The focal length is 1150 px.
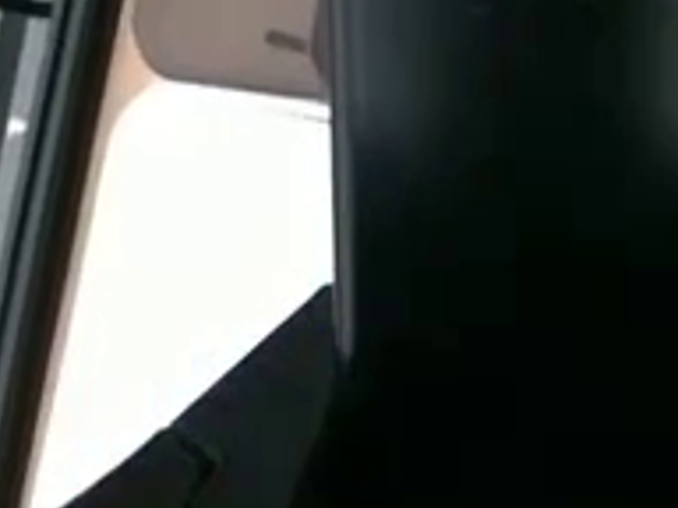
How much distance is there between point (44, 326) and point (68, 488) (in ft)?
0.396

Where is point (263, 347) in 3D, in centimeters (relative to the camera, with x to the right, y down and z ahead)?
(-0.6, 0.7, 9.2)

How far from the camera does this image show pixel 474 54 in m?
0.074

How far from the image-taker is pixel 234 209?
335 mm

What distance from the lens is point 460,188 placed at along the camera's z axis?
0.076 m

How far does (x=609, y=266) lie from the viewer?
76 millimetres

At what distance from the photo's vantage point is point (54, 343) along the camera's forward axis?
0.480 metres

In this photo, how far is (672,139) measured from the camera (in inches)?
2.90

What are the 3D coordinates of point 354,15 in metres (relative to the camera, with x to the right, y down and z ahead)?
(0.001, -0.016, 0.074)

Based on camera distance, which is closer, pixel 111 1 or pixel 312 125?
pixel 312 125

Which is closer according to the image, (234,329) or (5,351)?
(234,329)

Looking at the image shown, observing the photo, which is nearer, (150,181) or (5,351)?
(150,181)

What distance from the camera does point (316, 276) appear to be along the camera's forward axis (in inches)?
12.51

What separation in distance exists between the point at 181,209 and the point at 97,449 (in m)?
0.082

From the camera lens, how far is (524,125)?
0.074m

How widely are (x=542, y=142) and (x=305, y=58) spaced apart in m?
0.319

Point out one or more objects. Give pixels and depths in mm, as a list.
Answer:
- black bar [563,8]: 72 mm
